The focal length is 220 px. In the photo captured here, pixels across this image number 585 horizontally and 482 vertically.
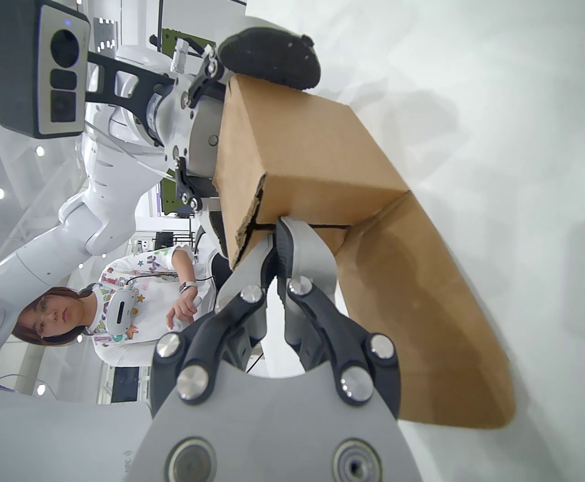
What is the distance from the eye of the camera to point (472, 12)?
0.250 feet

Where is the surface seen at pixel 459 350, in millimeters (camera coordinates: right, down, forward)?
(71, 52, 86)

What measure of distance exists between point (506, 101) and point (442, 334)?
96 millimetres

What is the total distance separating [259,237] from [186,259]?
2.555 feet

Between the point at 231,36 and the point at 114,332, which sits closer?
the point at 231,36

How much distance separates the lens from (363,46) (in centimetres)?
13.2

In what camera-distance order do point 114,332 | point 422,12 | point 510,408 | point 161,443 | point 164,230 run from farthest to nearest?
point 164,230, point 114,332, point 422,12, point 510,408, point 161,443

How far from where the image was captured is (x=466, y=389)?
0.269ft

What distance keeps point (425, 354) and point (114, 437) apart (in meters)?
0.462

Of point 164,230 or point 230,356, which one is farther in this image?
point 164,230

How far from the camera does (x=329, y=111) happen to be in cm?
13.2

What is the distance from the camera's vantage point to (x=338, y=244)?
0.154m

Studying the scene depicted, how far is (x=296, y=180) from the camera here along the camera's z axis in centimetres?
9.2

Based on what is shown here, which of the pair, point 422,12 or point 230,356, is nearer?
point 230,356

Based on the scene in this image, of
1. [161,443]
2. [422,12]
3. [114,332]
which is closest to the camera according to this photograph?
[161,443]

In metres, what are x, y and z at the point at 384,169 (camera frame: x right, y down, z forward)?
(0.049, -0.031, 0.113)

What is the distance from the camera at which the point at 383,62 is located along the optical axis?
4.69 inches

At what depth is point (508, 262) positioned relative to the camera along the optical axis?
0.072m

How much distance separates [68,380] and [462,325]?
5400 mm

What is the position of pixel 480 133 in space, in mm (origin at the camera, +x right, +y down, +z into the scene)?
(73, -36, 79)

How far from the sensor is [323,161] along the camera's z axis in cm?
10.1

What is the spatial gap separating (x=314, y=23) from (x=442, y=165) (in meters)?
0.178

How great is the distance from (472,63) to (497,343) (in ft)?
0.355
